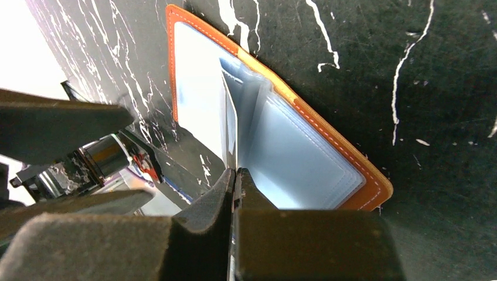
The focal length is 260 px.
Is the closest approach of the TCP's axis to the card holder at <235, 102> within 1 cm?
Nope.
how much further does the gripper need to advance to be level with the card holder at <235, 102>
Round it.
~3 cm.
